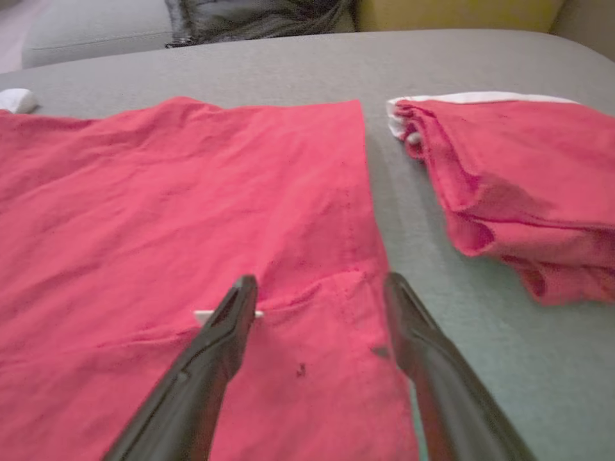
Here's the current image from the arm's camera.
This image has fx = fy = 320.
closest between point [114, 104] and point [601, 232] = point [601, 232]
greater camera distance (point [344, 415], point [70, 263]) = point [70, 263]
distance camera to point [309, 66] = 304mm
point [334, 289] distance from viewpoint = 159mm
